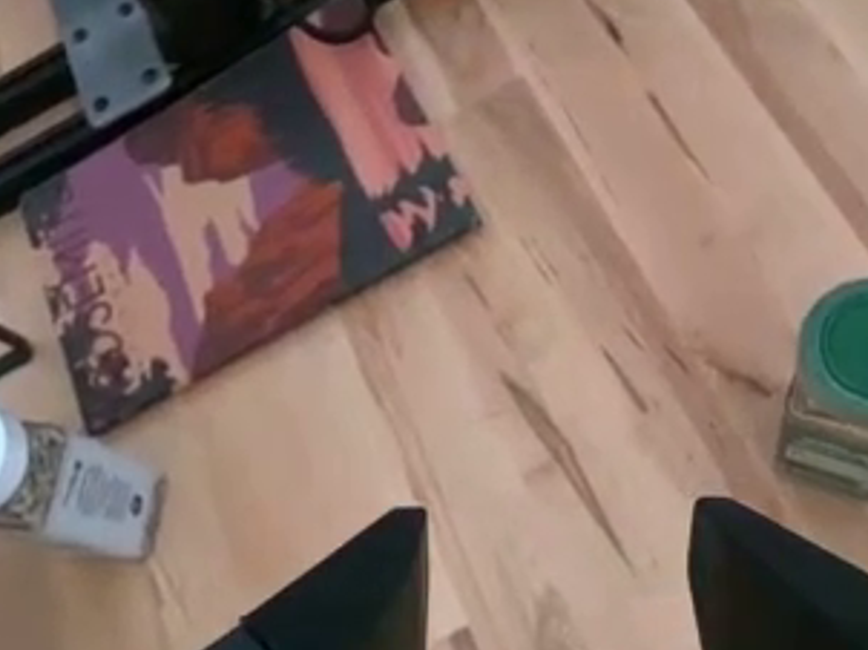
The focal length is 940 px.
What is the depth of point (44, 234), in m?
0.49
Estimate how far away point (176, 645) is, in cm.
40.9
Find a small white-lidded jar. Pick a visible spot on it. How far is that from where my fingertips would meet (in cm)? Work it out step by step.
Where the fingertips would meet: pixel (574, 546), depth: about 11.0 cm
Small white-lidded jar: pixel (4, 473), depth: about 33.6 cm
Forward = object depth - fingertip depth = 33.6 - 11.0 = 22.6 cm
Right of the fingertips: about -18.5 cm
Down from the fingertips: about 1.3 cm
Straight-line distance = sqrt(forward^2 + right^2 + down^2) = sqrt(22.6^2 + (-18.5)^2 + 1.3^2) = 29.2 cm
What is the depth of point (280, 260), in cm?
45.3
